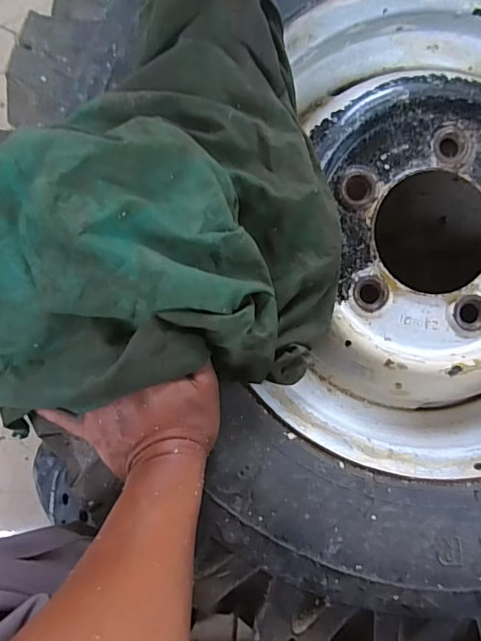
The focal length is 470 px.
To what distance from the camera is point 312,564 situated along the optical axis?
37.2 cm

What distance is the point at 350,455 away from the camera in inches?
16.15

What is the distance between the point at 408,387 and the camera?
1.416ft

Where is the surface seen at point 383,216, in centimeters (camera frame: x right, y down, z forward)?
(19.1, -13.8, 63.7)

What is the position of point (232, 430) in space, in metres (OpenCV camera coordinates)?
(-0.007, 0.090, 0.384)

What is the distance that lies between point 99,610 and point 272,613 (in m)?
0.241

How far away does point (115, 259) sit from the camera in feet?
1.014

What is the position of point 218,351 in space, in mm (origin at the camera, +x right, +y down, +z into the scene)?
(-17, 24, 360)

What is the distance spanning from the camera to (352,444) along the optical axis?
417mm

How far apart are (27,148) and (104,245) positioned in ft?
0.273

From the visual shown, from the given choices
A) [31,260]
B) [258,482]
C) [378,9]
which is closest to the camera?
[31,260]

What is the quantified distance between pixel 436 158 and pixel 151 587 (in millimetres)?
423

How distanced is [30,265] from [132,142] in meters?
0.105

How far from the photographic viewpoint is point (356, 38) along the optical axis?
0.453 meters

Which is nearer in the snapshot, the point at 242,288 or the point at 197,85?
the point at 242,288

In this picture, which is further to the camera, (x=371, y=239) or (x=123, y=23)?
(x=371, y=239)

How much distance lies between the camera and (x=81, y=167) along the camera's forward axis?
0.306 meters

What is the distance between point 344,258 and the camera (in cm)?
44.1

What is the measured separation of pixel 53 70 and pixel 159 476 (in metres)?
0.330

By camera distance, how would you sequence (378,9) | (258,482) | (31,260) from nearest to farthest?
(31,260) → (258,482) → (378,9)

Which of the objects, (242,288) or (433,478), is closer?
(242,288)

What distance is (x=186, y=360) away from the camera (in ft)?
1.129

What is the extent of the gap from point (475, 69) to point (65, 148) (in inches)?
16.03
